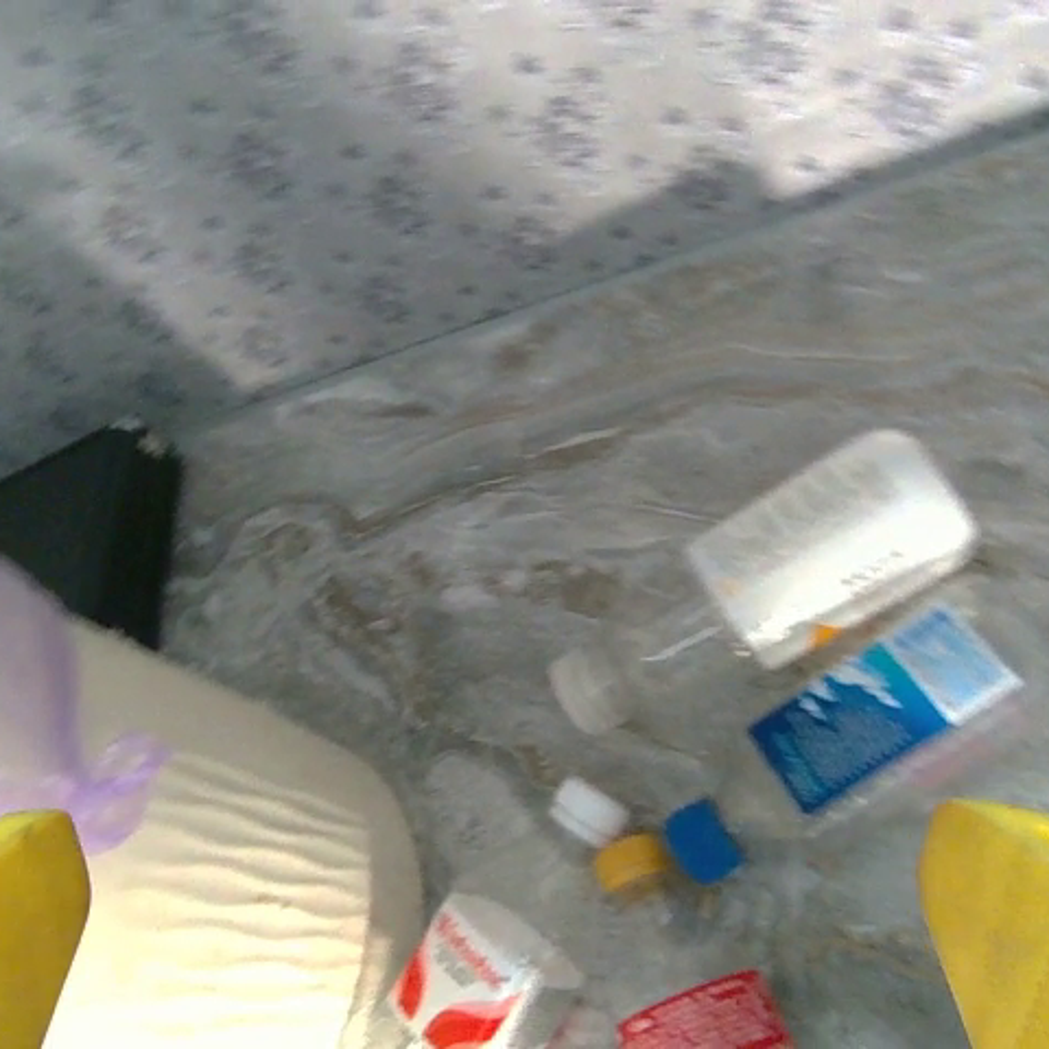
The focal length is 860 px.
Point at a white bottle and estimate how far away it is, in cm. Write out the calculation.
Position in the image: (868, 525)
Opposite edges: (559, 702), (946, 481)
Size in the image = √((946 - 559)² + (702 - 481)²) = 446 px
Physical size ≈ 18.6 cm
Depth = focal length · physical size / size in the image = 860 · 18.6 / 446 = 35.9 cm
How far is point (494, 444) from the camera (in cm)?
54.3
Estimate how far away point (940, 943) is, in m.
0.09
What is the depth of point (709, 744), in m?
0.40
